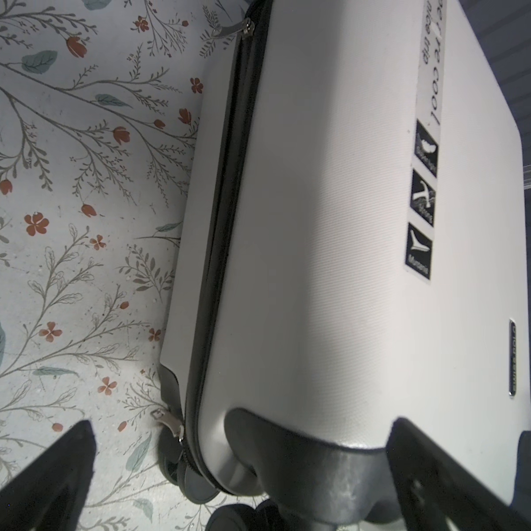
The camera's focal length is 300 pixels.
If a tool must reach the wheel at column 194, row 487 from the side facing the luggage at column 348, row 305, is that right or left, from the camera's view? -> Right.
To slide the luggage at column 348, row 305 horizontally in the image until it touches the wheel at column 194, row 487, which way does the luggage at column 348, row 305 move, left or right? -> Left.
